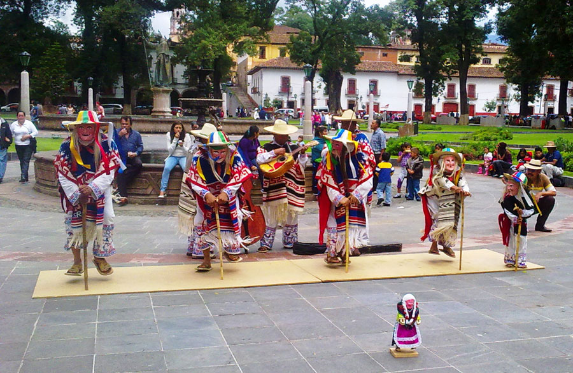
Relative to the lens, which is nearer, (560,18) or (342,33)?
(560,18)

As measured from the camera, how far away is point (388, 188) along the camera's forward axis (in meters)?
13.9

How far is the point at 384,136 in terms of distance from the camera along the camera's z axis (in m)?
14.9

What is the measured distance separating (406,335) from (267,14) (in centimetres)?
4702

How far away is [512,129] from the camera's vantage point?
41.6 meters

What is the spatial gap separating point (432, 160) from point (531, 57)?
1547 inches

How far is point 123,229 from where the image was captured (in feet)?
34.1

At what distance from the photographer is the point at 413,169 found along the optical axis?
45.8ft

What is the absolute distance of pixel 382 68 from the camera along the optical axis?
73.8 metres

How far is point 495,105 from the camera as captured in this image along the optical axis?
7700 cm

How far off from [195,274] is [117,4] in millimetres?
41727

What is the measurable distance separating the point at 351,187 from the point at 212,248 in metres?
1.89

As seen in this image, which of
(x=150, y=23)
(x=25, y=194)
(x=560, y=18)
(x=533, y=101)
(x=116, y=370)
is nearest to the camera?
(x=116, y=370)

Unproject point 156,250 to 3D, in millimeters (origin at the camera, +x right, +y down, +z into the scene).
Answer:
(-1855, 916, 8930)

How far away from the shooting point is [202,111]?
21.6 meters

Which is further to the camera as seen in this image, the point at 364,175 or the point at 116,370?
the point at 364,175

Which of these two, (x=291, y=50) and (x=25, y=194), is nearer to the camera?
(x=25, y=194)

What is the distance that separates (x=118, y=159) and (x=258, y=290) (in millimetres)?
2160

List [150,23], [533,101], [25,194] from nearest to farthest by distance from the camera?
[25,194] < [150,23] < [533,101]

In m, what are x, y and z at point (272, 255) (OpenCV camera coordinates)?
(-0.19, 0.98, 8.84)

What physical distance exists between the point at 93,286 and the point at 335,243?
2.98 m

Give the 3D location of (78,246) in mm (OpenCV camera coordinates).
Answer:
(-2292, 667, 6910)

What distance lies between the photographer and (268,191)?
8.96m
